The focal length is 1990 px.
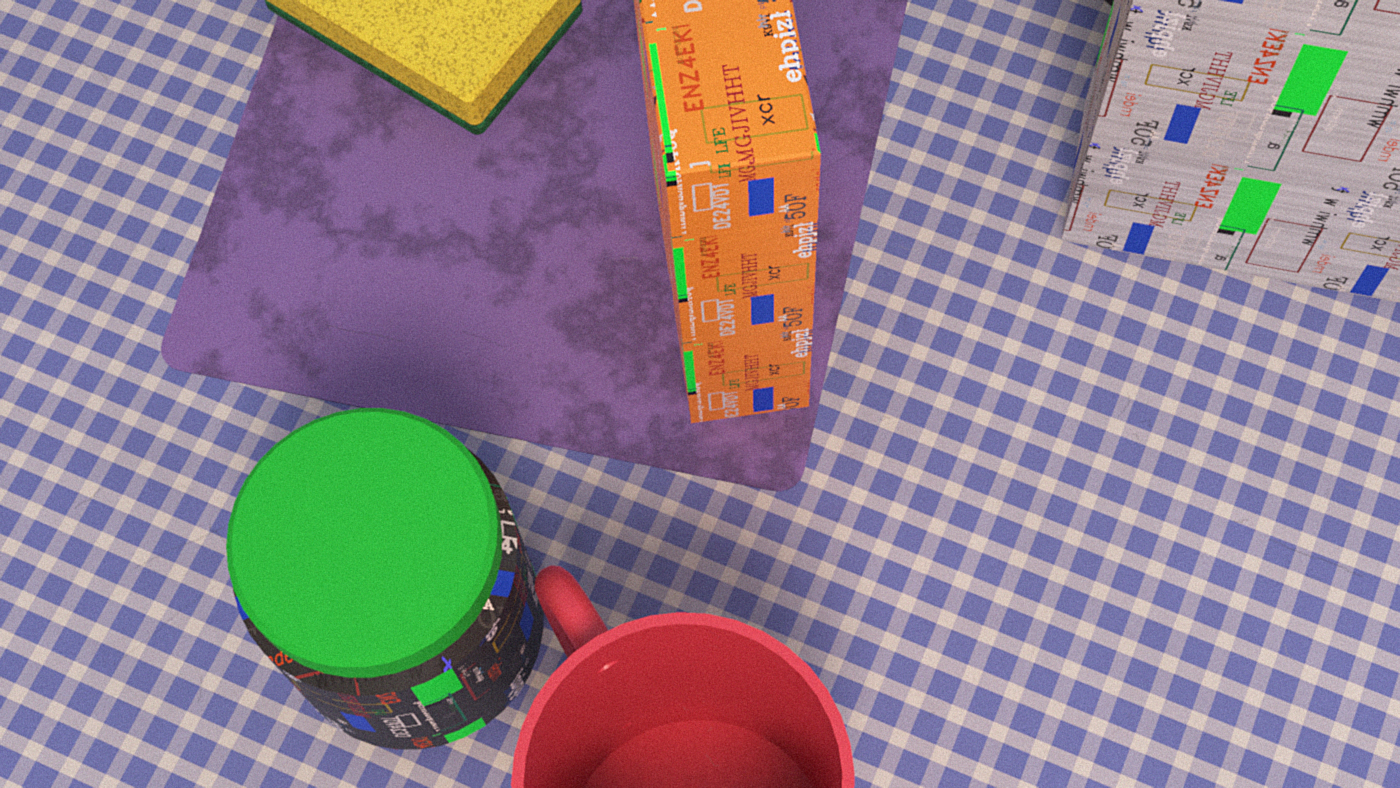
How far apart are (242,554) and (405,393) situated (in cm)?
13.0

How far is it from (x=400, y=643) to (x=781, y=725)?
117 millimetres

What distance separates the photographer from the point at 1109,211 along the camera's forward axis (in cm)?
63.9

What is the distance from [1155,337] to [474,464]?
0.790 ft

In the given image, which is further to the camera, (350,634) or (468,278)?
(468,278)

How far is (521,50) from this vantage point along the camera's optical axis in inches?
26.63

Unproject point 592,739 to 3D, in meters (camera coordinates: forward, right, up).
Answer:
(0.569, -0.031, -0.099)

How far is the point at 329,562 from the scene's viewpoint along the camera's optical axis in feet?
1.741

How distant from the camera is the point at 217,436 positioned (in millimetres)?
649

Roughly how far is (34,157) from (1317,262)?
1.426 feet

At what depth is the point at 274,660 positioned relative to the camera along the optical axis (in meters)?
0.541

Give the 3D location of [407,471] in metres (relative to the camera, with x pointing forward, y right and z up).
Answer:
(0.540, -0.079, -0.021)

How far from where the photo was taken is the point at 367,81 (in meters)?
0.697

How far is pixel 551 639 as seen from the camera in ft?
2.033

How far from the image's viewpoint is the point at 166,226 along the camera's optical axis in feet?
2.227

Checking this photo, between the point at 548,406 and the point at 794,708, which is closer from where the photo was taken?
the point at 794,708

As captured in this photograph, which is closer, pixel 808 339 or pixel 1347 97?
pixel 1347 97
